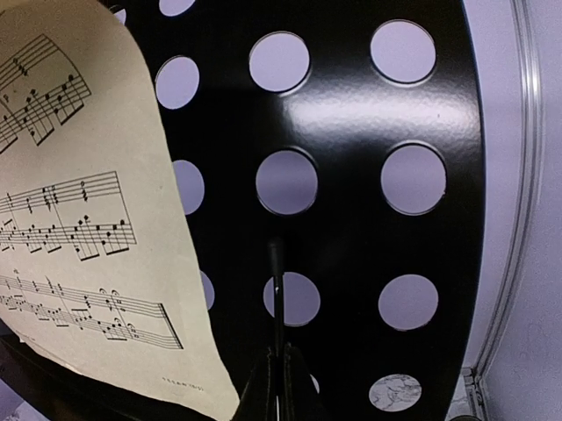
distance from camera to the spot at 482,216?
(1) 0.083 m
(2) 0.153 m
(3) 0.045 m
1
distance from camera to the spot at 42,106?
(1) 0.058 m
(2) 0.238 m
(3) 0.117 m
3
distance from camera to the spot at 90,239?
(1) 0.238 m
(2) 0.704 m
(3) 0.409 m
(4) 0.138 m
4
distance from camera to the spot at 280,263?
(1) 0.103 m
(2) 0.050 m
1
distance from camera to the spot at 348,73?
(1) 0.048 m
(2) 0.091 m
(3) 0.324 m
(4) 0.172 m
2
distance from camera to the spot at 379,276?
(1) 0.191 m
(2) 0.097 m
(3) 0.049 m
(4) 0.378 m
2
